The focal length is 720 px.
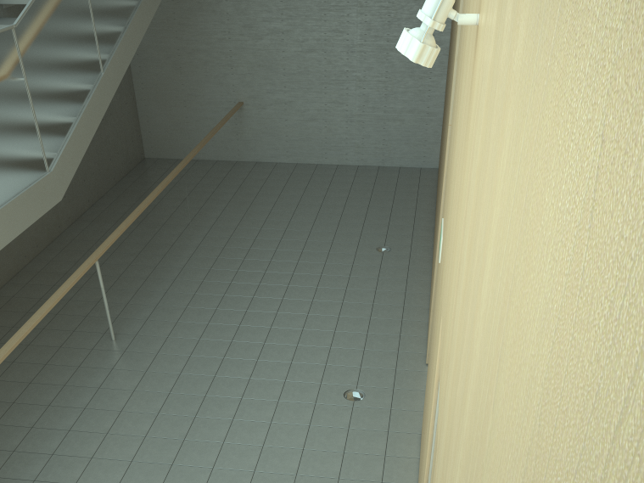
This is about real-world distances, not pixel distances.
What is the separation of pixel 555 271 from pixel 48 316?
7725 mm

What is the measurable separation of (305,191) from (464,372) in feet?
32.3

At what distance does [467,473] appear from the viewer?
1.02 m

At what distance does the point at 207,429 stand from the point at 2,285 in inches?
149

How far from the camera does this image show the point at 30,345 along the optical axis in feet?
23.1

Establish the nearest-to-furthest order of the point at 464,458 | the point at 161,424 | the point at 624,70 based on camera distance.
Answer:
1. the point at 624,70
2. the point at 464,458
3. the point at 161,424

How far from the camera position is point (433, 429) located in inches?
131

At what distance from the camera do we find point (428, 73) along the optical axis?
11.6 meters

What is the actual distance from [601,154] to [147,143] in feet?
41.4

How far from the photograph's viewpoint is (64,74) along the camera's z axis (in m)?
6.70

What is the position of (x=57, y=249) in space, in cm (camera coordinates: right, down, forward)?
(-322, 12, 922)

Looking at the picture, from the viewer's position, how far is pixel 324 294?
26.3ft

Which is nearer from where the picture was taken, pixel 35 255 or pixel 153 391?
pixel 153 391

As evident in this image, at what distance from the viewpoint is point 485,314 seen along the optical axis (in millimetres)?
1021

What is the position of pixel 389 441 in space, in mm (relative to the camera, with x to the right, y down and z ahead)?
(540, 1523, 5546)

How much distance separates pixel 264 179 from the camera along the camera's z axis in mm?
11632

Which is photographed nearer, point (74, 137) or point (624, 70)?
point (624, 70)

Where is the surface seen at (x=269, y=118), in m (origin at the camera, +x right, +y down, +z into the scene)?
(-0.80, -1.76, 12.18)

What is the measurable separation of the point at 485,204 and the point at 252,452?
15.0 ft

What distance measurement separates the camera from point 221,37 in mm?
11886

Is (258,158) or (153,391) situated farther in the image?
(258,158)

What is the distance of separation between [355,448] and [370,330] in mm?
1937

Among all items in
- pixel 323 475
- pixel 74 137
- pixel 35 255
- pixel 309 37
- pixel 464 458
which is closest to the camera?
pixel 464 458
